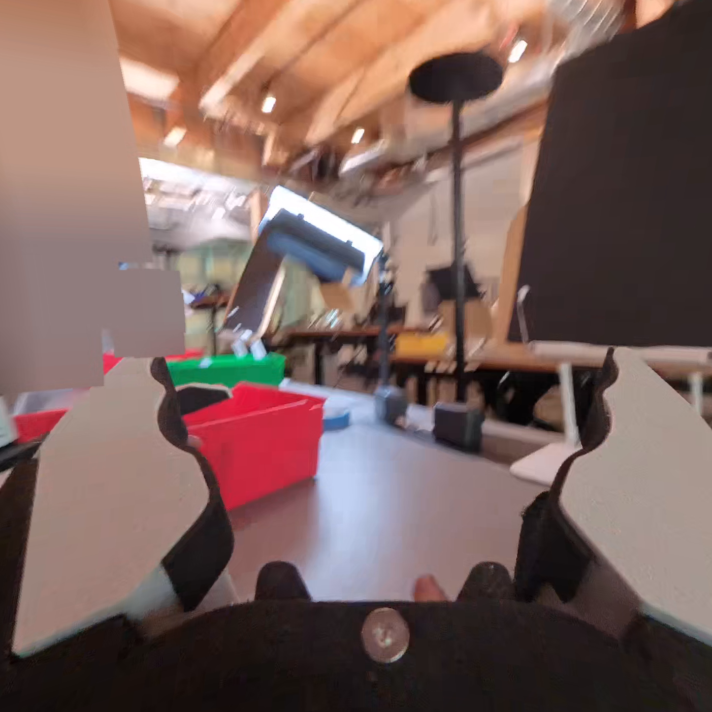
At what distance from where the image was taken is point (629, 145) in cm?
48.2

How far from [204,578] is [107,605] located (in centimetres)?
1.6

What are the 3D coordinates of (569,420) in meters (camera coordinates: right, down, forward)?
(0.297, 0.089, 0.543)

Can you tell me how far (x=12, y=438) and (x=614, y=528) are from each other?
1.088ft

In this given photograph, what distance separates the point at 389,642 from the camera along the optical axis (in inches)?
2.07

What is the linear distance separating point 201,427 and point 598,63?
695mm

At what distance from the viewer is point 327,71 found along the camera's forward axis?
4253 millimetres

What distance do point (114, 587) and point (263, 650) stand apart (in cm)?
2.6

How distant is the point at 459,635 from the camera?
0.05m

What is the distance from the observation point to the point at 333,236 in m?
0.92

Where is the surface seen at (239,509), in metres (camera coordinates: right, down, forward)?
(-0.120, 0.164, 0.448)

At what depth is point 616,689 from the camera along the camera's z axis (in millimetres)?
44

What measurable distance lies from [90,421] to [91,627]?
4.6 cm

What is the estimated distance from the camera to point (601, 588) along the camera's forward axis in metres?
0.06

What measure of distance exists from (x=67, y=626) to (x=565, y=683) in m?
0.06

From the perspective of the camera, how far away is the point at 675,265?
419mm

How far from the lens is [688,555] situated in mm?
60

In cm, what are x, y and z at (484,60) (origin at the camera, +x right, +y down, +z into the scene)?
(51.0, -114.4, 154.3)
